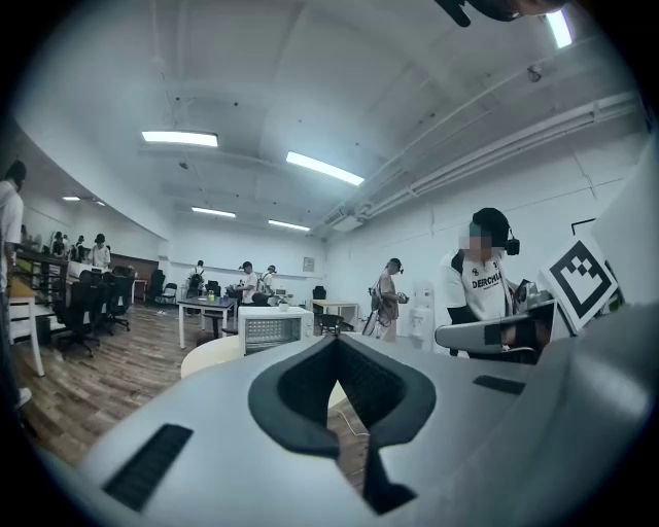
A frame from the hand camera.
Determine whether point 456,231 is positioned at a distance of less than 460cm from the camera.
Yes

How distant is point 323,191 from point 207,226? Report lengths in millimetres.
3780

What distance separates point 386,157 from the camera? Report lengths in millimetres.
2572

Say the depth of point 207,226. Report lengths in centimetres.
407.6

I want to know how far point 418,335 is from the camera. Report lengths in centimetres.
213.9

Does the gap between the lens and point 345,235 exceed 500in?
No

